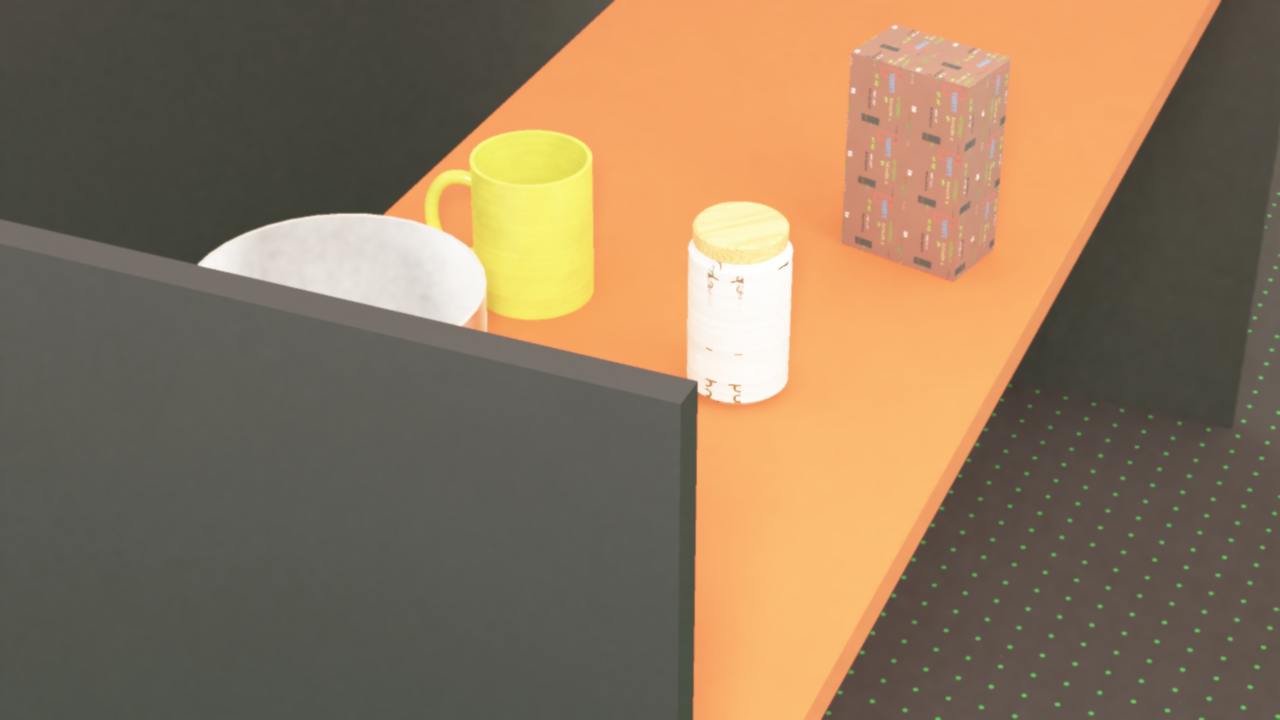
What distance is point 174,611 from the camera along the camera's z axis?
1232mm

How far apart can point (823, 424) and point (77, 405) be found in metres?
0.617

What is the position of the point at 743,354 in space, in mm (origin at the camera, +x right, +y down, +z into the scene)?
(71, -4, 1639)

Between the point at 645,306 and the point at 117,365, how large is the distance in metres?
0.676

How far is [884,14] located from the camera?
2.226 metres

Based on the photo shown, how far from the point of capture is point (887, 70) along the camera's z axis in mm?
1760

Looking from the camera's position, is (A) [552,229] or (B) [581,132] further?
(B) [581,132]

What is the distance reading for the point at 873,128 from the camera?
5.879 ft

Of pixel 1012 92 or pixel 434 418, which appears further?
pixel 1012 92

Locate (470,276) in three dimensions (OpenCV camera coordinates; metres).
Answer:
(-0.115, -0.057, 1.625)

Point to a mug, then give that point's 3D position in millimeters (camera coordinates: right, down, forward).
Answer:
(529, 221), at (-80, -100, 1722)

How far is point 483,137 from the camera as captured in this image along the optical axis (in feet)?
6.611

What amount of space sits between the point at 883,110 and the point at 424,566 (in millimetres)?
753

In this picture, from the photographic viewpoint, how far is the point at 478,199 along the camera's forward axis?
1.736 metres

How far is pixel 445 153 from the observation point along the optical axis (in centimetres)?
282.1

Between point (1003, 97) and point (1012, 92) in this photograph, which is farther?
point (1012, 92)

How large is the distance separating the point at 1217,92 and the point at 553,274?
1.444 meters

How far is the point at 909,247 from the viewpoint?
71.69 inches
